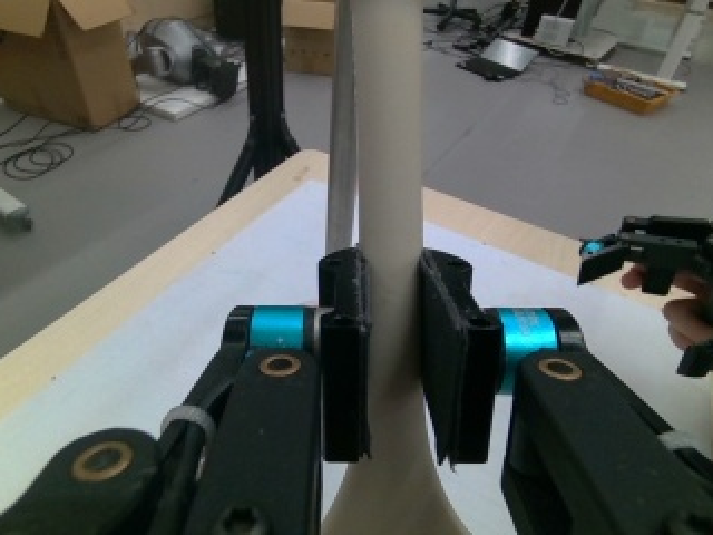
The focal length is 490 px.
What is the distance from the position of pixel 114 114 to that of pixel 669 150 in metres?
2.644

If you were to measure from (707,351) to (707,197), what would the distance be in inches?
88.92

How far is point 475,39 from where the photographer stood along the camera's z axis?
3.606 m

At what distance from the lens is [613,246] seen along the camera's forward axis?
35.7 cm

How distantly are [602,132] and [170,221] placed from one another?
220.1cm

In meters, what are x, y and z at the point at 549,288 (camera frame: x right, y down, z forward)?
(0.216, 0.024, 0.549)

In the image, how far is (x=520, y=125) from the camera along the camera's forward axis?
251.1 centimetres

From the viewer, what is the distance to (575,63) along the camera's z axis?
11.109ft

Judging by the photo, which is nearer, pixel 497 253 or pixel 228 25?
pixel 497 253

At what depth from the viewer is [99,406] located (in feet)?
1.280

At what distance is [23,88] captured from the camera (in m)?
1.959

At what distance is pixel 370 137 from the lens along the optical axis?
9.9 centimetres

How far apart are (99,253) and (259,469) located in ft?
5.244

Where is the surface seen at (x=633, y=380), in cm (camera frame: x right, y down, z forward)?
(26.2, 10.7, 46.2)

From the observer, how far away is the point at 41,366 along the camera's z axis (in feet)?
1.359

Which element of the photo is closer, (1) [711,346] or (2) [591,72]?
(1) [711,346]

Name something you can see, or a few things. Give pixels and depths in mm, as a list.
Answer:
- metal stand (342, 123): 278 mm

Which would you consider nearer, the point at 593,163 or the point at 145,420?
the point at 145,420
